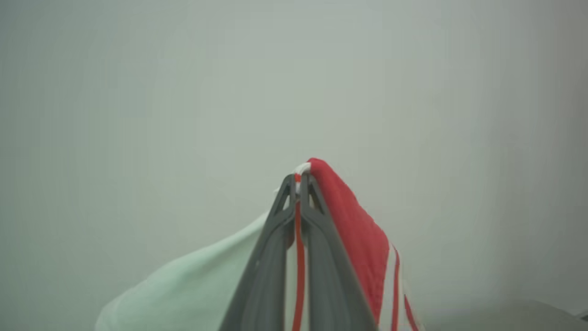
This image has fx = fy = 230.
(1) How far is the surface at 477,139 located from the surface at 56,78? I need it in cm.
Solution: ~98.6 cm.
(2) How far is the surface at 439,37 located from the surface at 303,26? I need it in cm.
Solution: ~33.1 cm.
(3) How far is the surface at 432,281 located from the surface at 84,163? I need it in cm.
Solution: ~85.7 cm.
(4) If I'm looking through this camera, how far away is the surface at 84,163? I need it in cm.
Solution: ~40.7 cm.
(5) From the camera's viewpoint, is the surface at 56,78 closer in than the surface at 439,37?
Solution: Yes.
